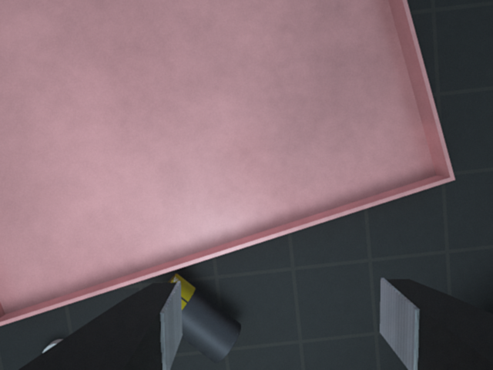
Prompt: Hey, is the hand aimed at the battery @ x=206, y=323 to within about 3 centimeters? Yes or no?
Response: no

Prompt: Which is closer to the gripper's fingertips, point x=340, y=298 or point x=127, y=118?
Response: point x=340, y=298

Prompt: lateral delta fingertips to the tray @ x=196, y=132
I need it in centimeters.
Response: left 4.0

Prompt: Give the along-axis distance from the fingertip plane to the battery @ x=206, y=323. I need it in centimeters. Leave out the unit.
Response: 8.1

